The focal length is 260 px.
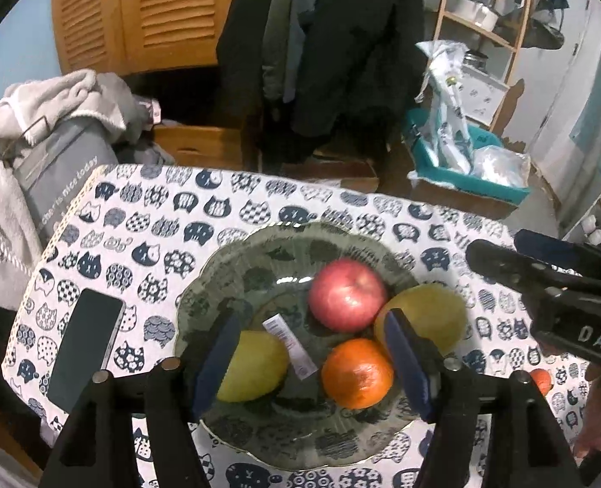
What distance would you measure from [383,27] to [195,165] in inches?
27.77

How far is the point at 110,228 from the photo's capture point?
0.993 feet

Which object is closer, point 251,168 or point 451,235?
point 451,235

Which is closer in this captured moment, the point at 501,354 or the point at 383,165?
the point at 501,354

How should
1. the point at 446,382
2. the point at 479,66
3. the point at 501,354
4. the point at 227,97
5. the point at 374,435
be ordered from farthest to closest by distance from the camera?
the point at 479,66, the point at 227,97, the point at 501,354, the point at 374,435, the point at 446,382

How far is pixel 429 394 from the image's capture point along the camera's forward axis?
0.205 feet

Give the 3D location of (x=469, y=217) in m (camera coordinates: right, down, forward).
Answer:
(0.267, -0.043, 0.351)

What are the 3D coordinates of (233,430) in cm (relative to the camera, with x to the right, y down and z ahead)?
(-6.1, 16.4, 18.3)

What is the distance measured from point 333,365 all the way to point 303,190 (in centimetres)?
23.1

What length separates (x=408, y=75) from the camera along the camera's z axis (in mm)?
455

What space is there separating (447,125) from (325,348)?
559 millimetres

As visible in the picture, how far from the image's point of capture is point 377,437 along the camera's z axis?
0.194 m

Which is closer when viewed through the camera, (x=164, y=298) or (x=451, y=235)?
(x=164, y=298)

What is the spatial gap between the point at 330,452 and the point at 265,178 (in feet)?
1.119

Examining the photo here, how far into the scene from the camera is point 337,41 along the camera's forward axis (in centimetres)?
37.2

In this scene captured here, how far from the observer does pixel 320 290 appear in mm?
229

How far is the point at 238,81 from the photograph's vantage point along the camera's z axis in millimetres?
494

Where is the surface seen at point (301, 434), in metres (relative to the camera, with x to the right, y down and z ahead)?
(-0.001, 0.180, 0.198)

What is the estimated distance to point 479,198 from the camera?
51.6 cm

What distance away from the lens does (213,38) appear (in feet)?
1.553

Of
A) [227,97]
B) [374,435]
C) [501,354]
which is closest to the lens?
[374,435]

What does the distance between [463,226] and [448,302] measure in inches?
8.90

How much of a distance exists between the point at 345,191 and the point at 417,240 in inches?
4.80
